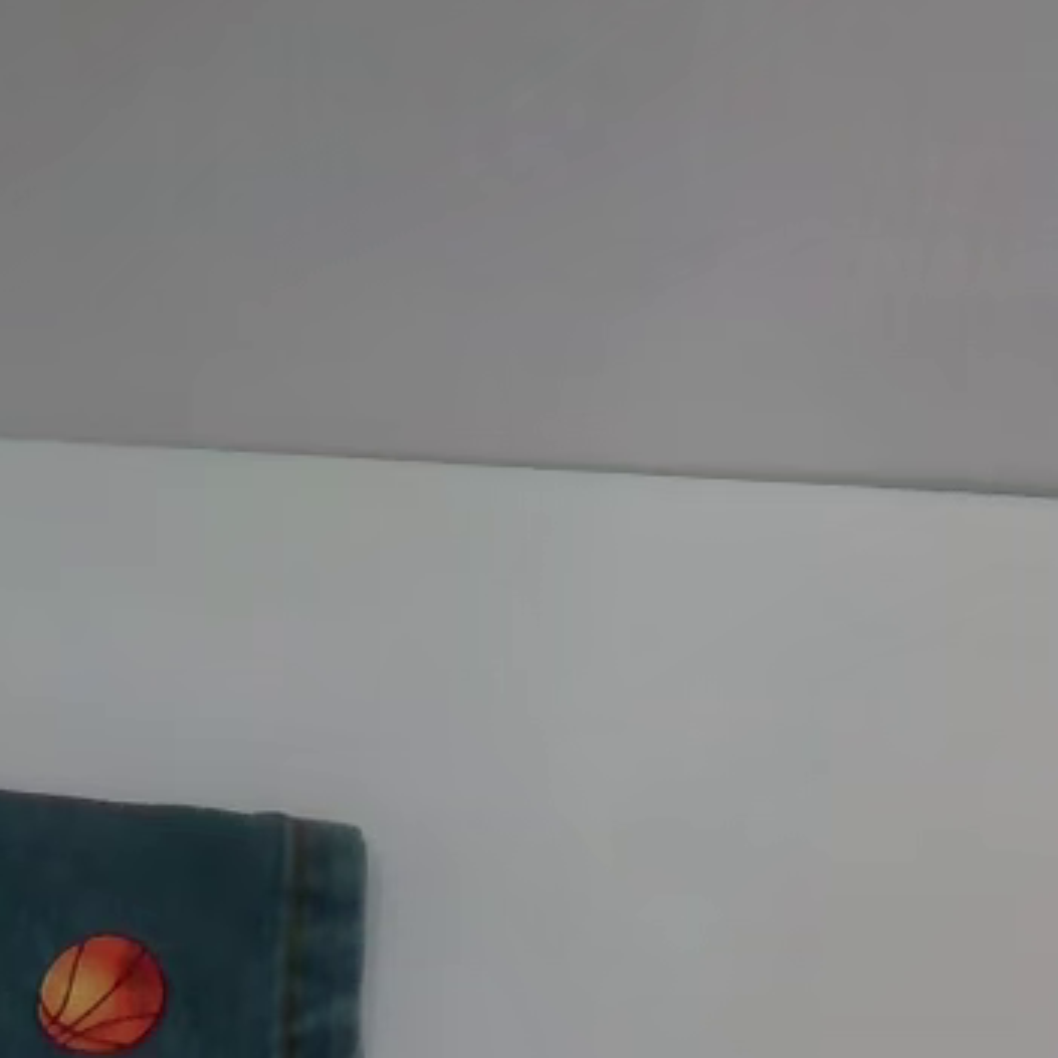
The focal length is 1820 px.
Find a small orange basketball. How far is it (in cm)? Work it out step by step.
Position in the image: (107, 990)
Edge pixels: (37, 994), (167, 994)
Apparent span = 167 - 37 = 130 px
True span ≈ 2.7 cm
Depth = focal length × true span / apparent span = 1820 × 2.7 / 130 = 37.8 cm
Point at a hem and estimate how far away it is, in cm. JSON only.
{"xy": [321, 1005], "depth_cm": 37.9}
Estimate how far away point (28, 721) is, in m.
0.443
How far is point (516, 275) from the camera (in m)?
0.454
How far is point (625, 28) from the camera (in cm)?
39.8
